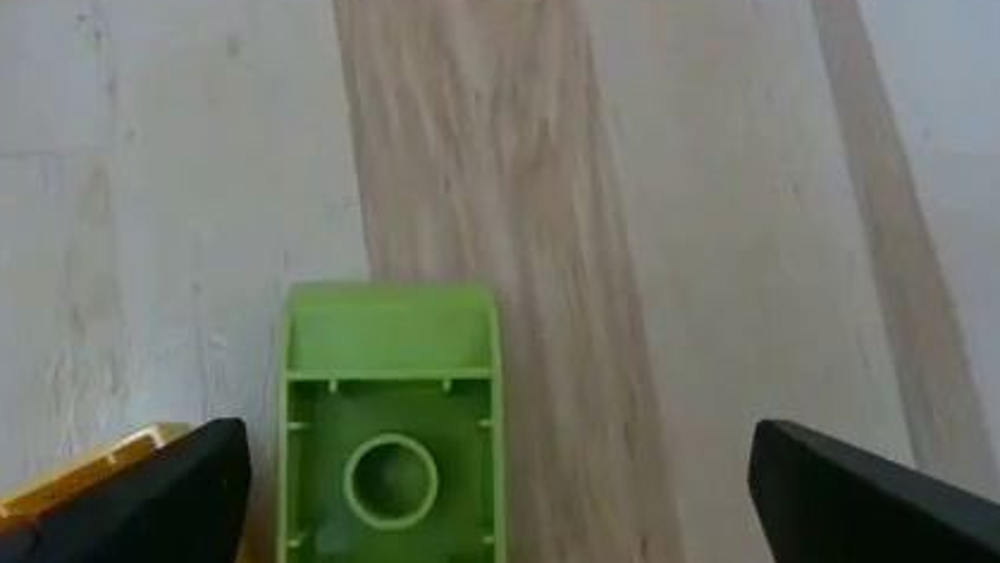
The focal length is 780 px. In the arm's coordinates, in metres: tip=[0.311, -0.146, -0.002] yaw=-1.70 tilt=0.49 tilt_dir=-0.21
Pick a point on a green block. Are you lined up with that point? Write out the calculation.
Green block: pixel (387, 514)
Spot straight below the gripper: (511, 458)
Error right in the picture ≈ -0.018 m
Error up in the picture ≈ -0.007 m
Picture right, in the arm's axes = (cos(yaw), sin(yaw)) = (cos(-1.70), sin(-1.70)) = (-0.129, -0.992)
Picture up, in the arm's axes = (-sin(yaw), cos(yaw)) = (0.992, -0.129)
Move = error right × picture right + error up × picture up = -0.018 × (-0.129, -0.992) + (-0.007) × (0.992, -0.129) = (-0.005, 0.019) m
Goal = tip + move = (0.311, -0.146) + (-0.005, 0.019) = (0.306, -0.127) m
Distance to move = √((-0.005)² + 0.019²) = 0.01965 m
Lined up (within 0.02 m)? 0.01965 < 0.02, so yes
